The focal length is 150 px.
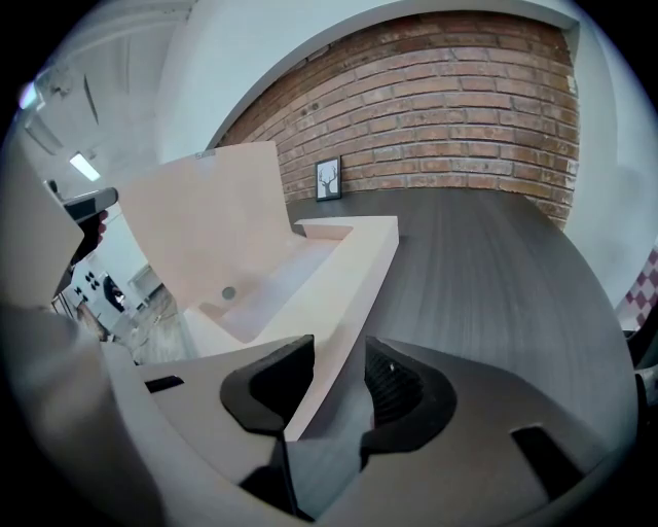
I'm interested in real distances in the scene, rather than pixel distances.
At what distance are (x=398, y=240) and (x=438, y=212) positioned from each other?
182mm

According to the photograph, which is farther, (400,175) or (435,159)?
(400,175)

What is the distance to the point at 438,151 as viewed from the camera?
0.425 metres

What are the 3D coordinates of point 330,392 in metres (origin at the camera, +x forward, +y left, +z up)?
(0.121, 0.006, -0.123)

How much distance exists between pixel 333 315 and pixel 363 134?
0.693 m

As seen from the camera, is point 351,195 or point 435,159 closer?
point 435,159

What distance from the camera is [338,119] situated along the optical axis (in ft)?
1.699

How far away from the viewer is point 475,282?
0.166 metres

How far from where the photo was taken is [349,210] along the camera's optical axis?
515 mm

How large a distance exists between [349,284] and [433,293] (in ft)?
0.376

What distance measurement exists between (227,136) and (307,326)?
4.911 ft

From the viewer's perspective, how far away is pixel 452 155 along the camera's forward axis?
1.333 ft

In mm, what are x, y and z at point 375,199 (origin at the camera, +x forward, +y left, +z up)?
(542, -143, 235)

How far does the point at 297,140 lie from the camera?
66.3 centimetres

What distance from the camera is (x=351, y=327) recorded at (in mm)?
147

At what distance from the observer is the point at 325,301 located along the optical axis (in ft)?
0.471

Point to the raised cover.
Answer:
(207, 217)

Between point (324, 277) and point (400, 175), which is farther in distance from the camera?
point (400, 175)
